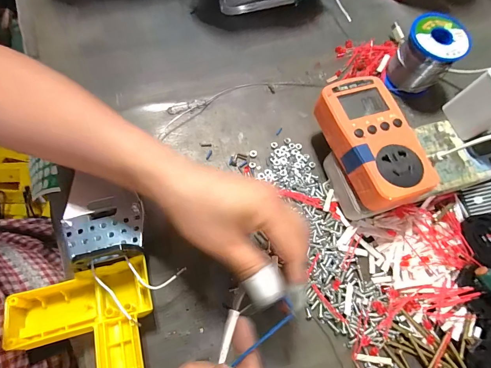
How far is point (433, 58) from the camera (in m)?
0.318
